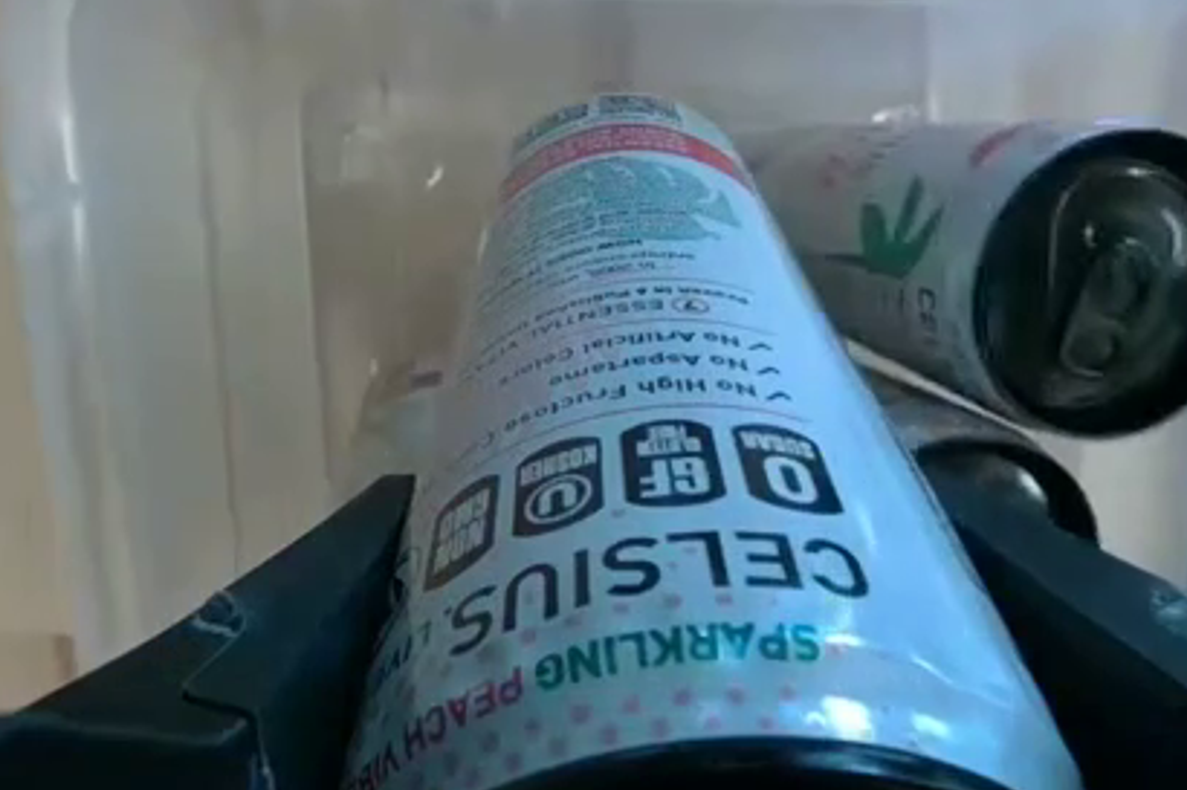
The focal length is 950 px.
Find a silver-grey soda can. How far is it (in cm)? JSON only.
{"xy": [1029, 253], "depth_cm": 16.4}
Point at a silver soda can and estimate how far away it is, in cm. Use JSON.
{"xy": [962, 444], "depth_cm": 17.1}
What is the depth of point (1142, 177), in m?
0.164
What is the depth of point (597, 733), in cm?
5.8
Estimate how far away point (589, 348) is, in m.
0.094
